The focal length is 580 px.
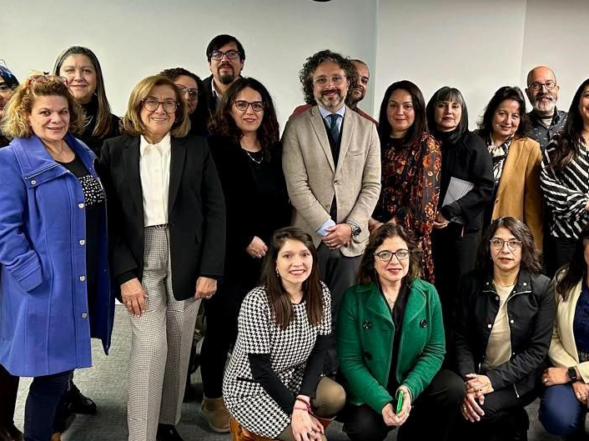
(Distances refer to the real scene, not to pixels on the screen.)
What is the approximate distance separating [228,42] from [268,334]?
184cm

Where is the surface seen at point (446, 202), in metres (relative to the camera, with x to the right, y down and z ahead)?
(0.79, -0.09, 3.01)

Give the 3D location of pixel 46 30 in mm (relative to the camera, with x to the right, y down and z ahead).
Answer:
(-1785, -1368, 4174)

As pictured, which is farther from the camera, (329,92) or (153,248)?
(329,92)

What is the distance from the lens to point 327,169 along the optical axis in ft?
8.81

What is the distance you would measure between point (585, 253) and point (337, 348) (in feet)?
3.74

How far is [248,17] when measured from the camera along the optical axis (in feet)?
14.1

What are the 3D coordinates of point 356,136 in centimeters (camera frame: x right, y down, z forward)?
(29, -40, 272)

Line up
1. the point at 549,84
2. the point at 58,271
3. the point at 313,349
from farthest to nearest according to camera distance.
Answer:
the point at 549,84
the point at 313,349
the point at 58,271

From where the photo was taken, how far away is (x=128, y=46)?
4.25 metres

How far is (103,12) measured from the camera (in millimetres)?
4184

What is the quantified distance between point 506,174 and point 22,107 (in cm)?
234

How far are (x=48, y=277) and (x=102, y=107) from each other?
94cm

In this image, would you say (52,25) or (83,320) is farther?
(52,25)

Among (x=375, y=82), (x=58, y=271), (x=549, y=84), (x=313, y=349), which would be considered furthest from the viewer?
(x=375, y=82)

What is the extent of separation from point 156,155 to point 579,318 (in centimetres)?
189

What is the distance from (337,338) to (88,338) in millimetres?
984

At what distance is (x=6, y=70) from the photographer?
2.39 metres

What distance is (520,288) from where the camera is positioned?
246 cm

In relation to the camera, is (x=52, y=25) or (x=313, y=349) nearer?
(x=313, y=349)

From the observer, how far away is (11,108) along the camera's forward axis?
6.59 ft

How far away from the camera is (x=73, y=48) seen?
2601 millimetres

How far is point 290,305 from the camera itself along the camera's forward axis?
2.27 m
